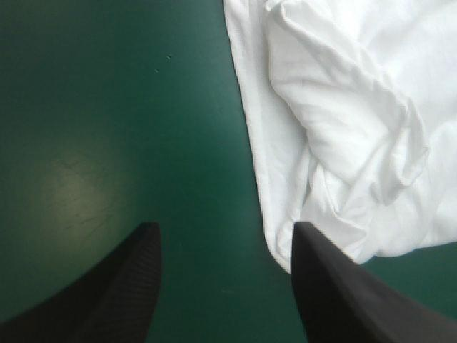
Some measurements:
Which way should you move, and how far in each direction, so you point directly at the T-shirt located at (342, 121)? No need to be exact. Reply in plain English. The end effector points straight at the T-shirt located at (342, 121) after shifting 80 millimeters right and 6 millimeters up.
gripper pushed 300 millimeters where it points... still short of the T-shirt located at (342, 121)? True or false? False.
